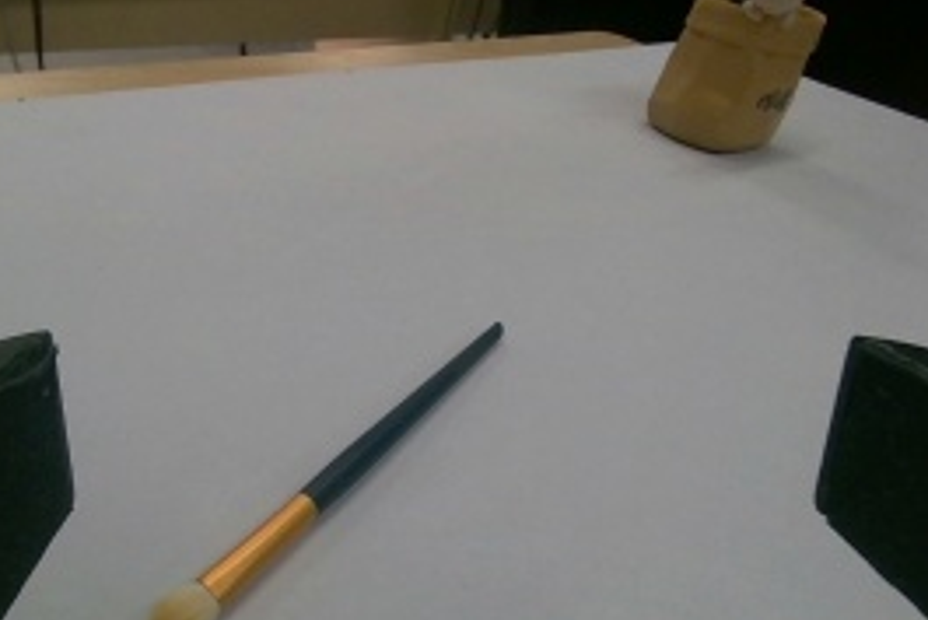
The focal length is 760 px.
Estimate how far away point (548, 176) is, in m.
0.387
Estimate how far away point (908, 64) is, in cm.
96.2
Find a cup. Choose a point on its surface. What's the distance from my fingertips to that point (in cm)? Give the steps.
Where the fingertips would meet: at (430, 363), depth ≈ 11.2 cm
Cup: at (737, 61), depth ≈ 42.1 cm
Ahead = object depth - fingertip depth = 42.1 - 11.2 = 30.9 cm
Right of the fingertips ≈ 19.8 cm
Down from the fingertips ≈ -16.3 cm
Total distance = sqrt(ahead^2 + right^2 + down^2) = sqrt(30.9^2 + 19.8^2 + (-16.3)^2) = 40.2 cm
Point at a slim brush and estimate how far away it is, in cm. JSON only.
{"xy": [187, 614], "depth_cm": 15.4}
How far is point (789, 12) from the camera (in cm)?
40.2
